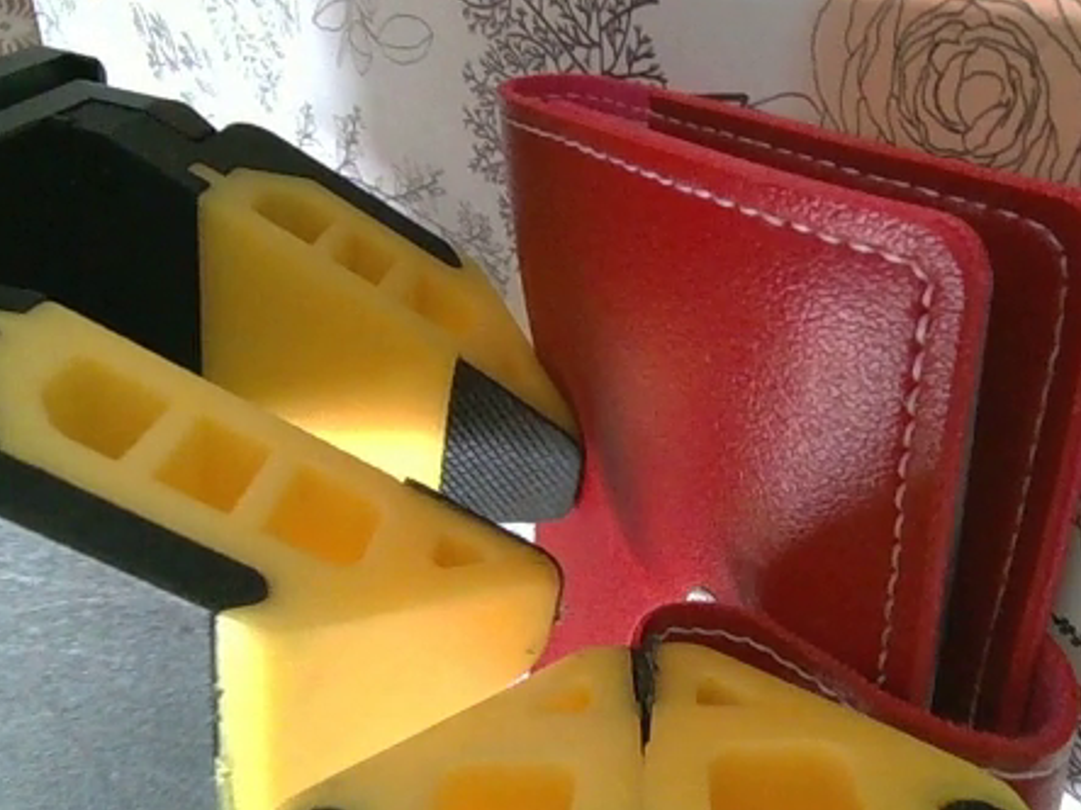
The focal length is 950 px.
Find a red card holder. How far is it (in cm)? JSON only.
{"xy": [826, 346], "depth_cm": 7.9}
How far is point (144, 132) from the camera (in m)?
0.13
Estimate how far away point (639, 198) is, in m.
0.10
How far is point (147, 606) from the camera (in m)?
0.08
